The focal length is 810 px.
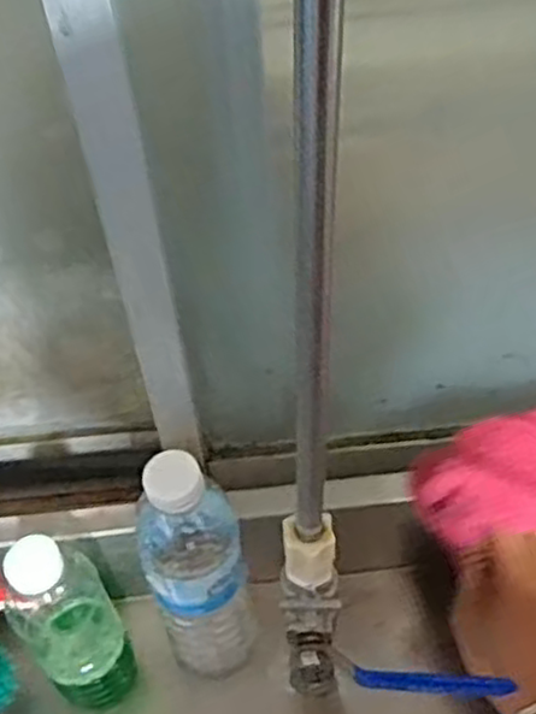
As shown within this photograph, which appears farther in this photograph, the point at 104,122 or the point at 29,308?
the point at 29,308

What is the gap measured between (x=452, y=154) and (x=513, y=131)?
0.050m

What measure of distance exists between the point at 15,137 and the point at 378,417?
0.339 meters

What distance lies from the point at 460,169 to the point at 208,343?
0.896ft

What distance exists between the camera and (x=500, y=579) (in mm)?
500

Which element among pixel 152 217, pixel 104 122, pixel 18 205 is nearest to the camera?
pixel 104 122

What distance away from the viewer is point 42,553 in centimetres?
45.6

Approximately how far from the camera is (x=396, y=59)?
0.626 m

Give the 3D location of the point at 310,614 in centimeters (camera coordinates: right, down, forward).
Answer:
(2.2, 13.9, 45.2)

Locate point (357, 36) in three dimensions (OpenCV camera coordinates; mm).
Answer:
(68, -246, 614)

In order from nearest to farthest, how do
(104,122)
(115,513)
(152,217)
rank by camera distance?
(104,122) → (152,217) → (115,513)

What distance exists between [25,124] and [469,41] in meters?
0.352

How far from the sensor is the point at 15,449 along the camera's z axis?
68.1 cm

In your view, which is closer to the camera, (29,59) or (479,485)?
(29,59)

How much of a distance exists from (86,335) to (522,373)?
12.61 inches

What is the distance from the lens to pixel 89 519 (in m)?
0.546

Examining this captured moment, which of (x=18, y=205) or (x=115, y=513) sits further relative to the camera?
(x=115, y=513)

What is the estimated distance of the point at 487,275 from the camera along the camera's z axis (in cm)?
54.8

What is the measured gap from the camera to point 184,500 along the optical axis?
1.450 ft

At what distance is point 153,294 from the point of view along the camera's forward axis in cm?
49.6

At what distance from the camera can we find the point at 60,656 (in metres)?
0.537

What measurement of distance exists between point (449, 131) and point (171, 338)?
30.1cm

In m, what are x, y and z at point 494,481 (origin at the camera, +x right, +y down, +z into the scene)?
(0.135, 0.073, 0.501)
